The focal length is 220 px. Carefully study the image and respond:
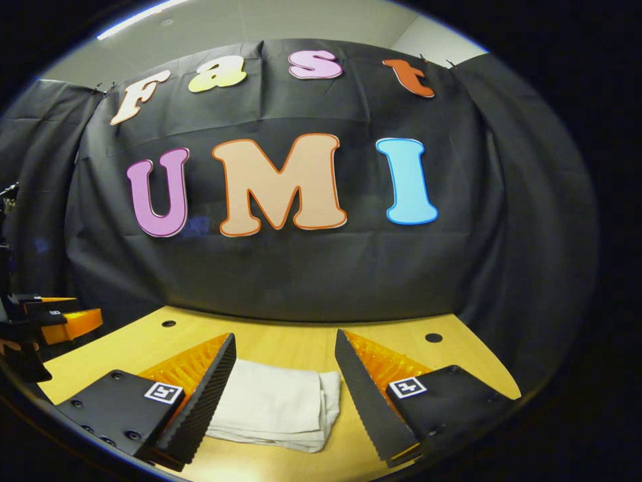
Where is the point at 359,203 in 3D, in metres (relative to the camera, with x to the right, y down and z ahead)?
(0.113, -0.120, 0.605)

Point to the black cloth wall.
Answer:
(281, 268)

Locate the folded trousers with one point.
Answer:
(270, 405)

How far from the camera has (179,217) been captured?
0.525 meters

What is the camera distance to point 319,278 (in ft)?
2.044

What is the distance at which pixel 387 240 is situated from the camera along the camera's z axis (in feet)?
2.055

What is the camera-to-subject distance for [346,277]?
0.629 metres

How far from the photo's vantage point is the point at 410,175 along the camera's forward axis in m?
0.625

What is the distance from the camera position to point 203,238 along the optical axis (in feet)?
1.804

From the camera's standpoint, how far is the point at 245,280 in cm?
60.5

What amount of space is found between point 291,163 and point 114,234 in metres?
0.686

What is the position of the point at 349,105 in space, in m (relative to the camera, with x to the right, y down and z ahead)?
(0.119, -0.502, 0.576)

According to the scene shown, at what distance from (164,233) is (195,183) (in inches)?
7.93

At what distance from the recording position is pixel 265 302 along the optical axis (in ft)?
2.083

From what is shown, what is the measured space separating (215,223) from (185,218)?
0.317 ft

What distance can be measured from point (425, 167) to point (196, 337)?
99.0 cm
